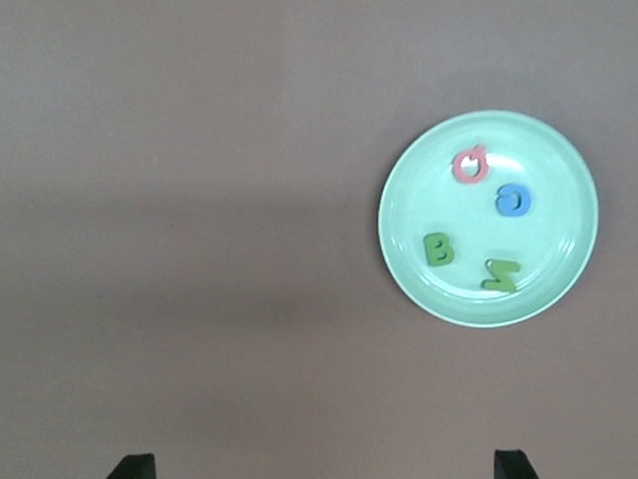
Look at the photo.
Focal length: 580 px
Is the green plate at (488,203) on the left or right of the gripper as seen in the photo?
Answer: Right.
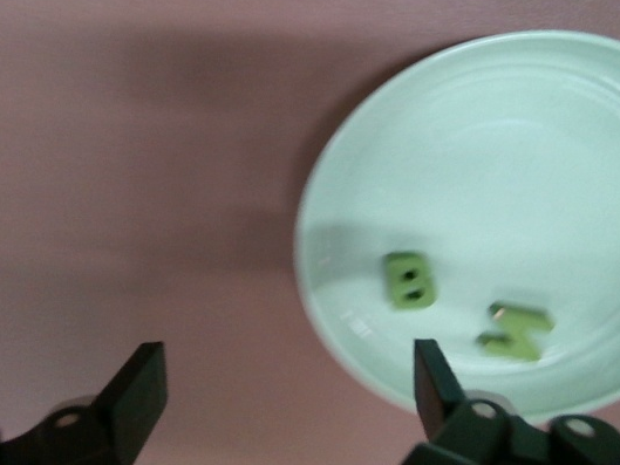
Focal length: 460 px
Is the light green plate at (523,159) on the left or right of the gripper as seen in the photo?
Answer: Right.
